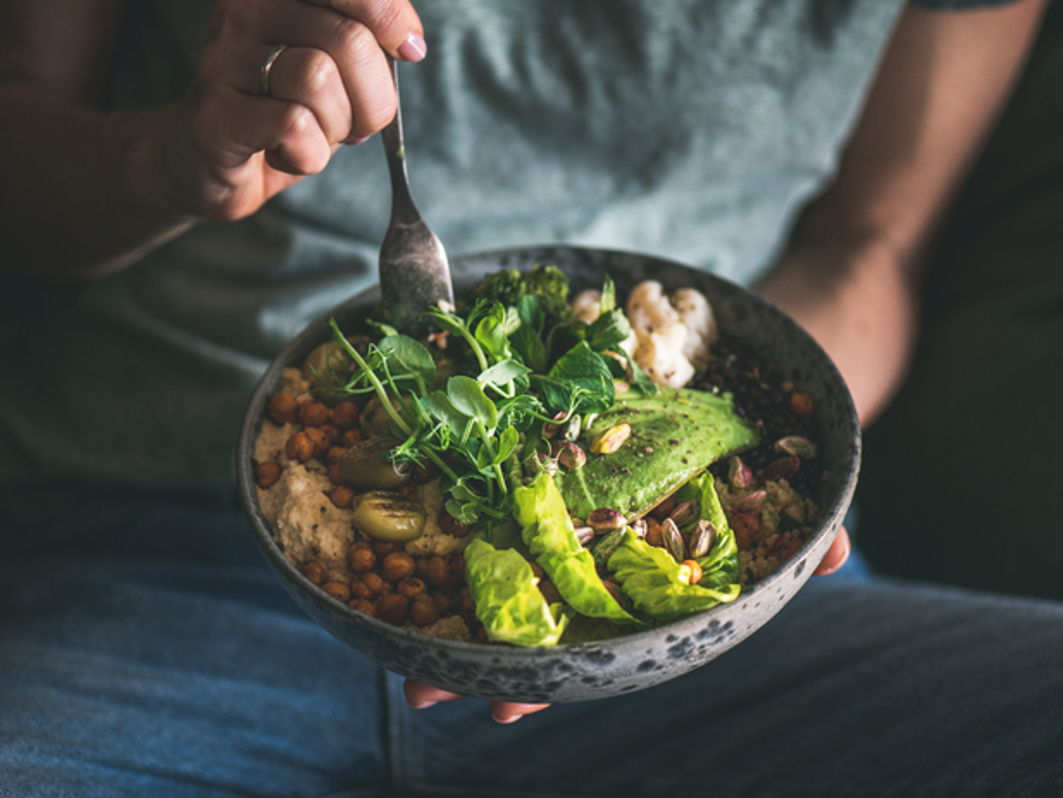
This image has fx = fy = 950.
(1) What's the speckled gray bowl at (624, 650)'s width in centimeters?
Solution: To fit around the speckled gray bowl at (624, 650), the fingers should spread 17.9 centimetres.
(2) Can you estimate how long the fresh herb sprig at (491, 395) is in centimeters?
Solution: The actual length of the fresh herb sprig at (491, 395) is close to 10.3 centimetres.
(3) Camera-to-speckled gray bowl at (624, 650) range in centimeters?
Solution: The camera sees the speckled gray bowl at (624, 650) at a depth of 28.3 centimetres.
